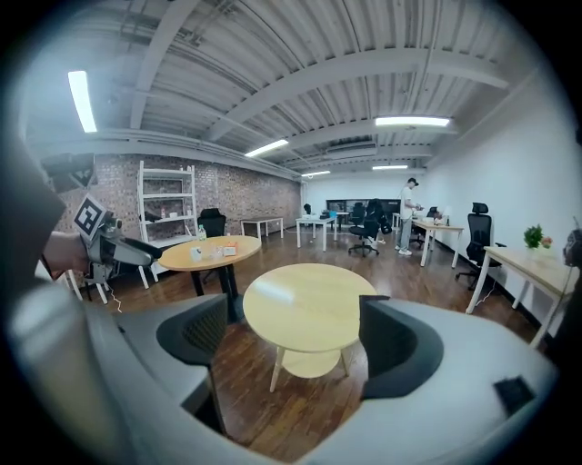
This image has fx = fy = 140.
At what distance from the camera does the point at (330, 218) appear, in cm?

348

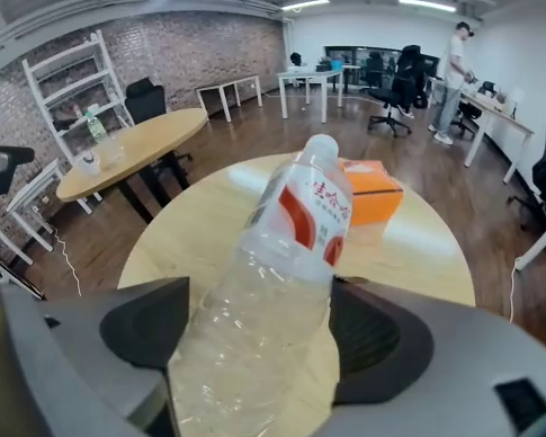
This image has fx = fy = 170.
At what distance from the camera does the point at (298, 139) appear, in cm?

204

